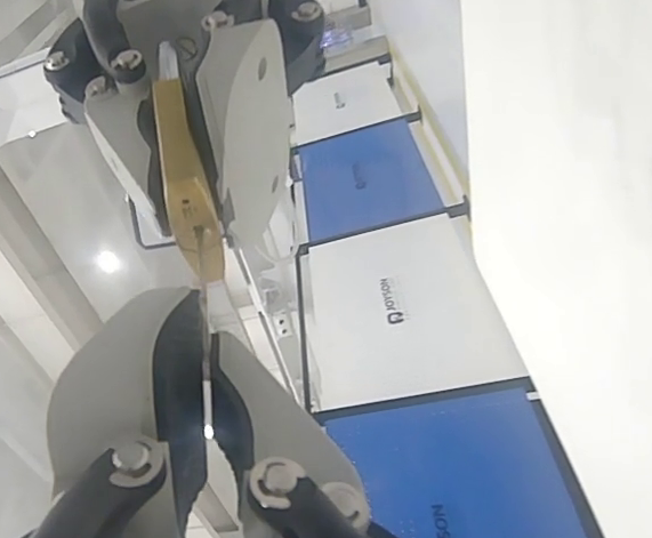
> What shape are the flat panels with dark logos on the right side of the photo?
The panels are rectangular.
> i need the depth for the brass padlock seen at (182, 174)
Close to 13cm.
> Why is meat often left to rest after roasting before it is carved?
Resting helps the meat keep its juices when it is cut.
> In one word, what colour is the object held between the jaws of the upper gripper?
Gold
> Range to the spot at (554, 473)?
About 228cm from the camera.
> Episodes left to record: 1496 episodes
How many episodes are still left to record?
1496 episodes
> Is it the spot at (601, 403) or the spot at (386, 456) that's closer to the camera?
The closer one is the spot at (601, 403).
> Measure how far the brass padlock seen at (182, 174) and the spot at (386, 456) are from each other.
The distance is about 249cm.
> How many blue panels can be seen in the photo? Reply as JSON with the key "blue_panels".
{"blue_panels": 2}
